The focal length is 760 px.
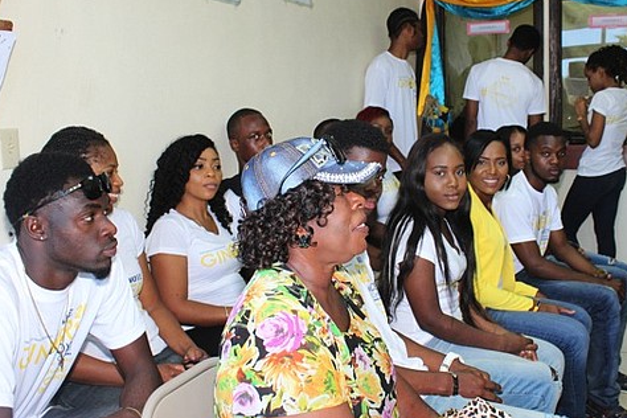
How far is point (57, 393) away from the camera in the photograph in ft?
6.94

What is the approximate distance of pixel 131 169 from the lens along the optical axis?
9.01 ft

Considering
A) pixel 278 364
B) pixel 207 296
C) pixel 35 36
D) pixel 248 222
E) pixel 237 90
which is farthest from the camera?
pixel 237 90

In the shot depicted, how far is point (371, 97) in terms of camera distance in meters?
4.62

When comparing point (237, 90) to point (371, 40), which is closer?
point (237, 90)

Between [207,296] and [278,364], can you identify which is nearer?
[278,364]

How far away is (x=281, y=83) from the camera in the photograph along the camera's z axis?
12.1 ft

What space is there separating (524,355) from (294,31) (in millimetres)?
2047

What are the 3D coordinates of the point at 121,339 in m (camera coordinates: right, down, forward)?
(-0.48, 0.32, 1.92)

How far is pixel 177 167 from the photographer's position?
274cm

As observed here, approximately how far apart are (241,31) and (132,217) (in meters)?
1.20

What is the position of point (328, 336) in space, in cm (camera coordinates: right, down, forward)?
(3, 23, 138)

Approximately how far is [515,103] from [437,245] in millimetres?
2648

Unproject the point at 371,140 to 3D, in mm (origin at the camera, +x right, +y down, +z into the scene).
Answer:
(196, -232, 2590)

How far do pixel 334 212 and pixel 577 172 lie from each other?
13.0 feet

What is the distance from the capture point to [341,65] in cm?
437

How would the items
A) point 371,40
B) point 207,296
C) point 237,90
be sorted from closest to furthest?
point 207,296, point 237,90, point 371,40

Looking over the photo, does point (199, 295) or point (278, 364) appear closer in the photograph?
point (278, 364)

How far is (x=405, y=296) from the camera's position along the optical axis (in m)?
2.51

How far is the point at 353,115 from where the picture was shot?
4570mm

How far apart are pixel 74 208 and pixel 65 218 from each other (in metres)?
0.03

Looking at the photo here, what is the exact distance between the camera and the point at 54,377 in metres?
1.80

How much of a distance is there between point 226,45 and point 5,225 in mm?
1358
